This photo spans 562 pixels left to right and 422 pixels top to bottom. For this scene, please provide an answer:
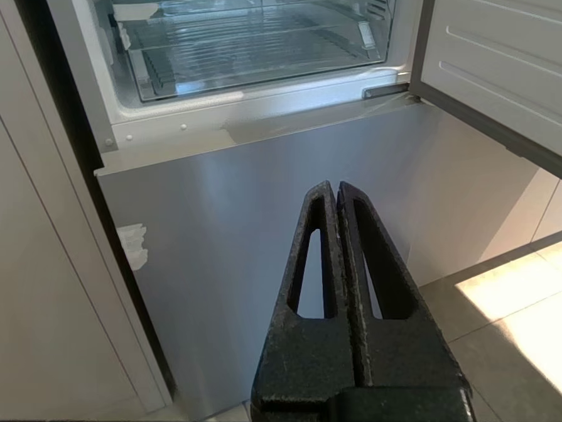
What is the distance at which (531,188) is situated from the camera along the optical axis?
3.809ft

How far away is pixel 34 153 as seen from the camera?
0.611 metres

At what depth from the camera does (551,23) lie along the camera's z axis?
45.3cm

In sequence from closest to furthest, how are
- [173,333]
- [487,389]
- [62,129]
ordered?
1. [62,129]
2. [173,333]
3. [487,389]

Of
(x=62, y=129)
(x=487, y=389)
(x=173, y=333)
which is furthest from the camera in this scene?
(x=487, y=389)

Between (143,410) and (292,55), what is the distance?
0.951 metres

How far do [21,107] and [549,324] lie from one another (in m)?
1.448

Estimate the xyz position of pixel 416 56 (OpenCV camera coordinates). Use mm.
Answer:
(228, -262, 676)

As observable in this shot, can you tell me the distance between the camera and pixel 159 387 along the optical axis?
104.5 cm

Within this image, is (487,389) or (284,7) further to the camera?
(487,389)

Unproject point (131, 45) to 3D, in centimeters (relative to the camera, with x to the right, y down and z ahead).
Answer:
(-20.8, -23.0, 57.3)

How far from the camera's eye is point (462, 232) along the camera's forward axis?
3.737 feet

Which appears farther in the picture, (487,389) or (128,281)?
(487,389)

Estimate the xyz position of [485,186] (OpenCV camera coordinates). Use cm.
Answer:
(53.8, -6.5, 104.8)

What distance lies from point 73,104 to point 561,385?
134.2 centimetres

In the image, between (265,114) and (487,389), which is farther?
(487,389)

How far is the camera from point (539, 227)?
1325 millimetres

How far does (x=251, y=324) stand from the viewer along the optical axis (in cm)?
89.5

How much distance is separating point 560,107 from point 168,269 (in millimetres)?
628

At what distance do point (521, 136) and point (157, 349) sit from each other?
34.39 inches

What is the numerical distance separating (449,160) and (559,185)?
602 mm

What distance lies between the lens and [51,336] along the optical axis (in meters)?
0.814

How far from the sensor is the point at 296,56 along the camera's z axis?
0.674 meters
